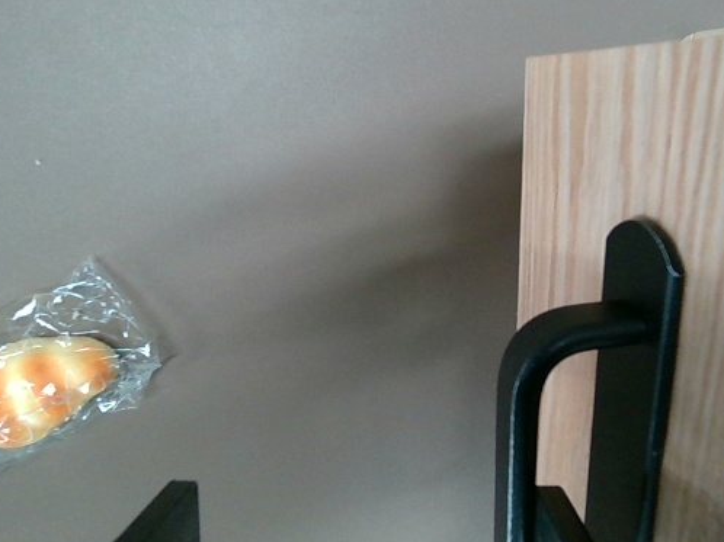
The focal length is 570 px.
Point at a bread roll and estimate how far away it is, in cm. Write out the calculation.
Position in the image: (5, 398)
Edge pixels: (20, 340), (27, 443)
Apparent span = sqrt((27 - 20)^2 + (443 - 340)^2) = 103 px
Actual span ≈ 6.1 cm
Depth = focal length * actual span / apparent span = 570 * 6.1 / 103 = 33.8 cm
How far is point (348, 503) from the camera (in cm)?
42.9
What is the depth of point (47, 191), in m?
0.324
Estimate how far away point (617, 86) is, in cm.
14.7
